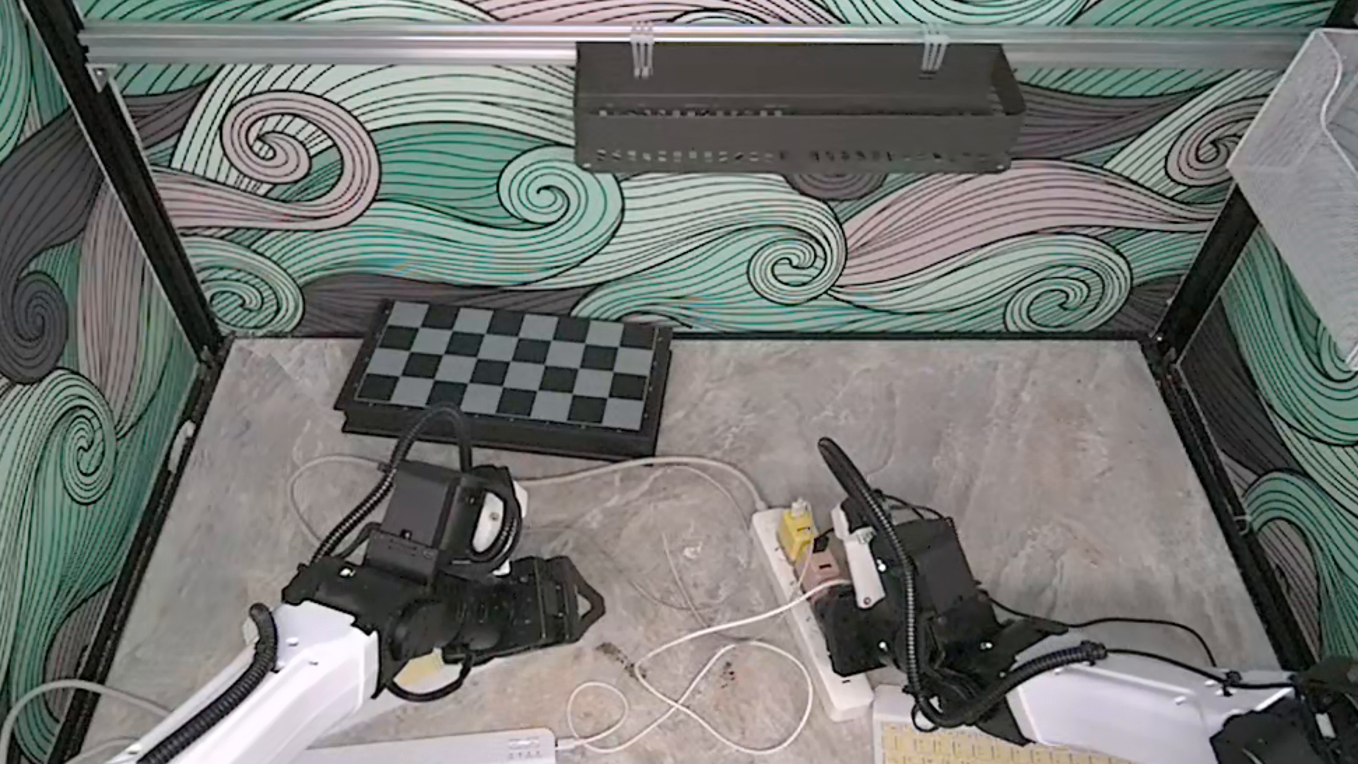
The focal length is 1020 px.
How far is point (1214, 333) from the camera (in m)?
1.20
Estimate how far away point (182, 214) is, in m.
1.17
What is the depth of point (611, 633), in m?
0.99
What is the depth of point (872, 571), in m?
0.74
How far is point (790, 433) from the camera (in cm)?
115.7
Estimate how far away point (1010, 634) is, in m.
0.70
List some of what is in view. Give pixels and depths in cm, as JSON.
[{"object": "black chessboard", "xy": [516, 372], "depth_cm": 115.7}]
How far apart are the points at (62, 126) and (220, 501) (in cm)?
40.2
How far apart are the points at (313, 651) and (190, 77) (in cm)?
71.3
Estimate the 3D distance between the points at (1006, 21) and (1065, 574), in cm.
54.7
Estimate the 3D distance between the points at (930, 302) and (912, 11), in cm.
38.1
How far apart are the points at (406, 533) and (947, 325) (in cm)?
83.0
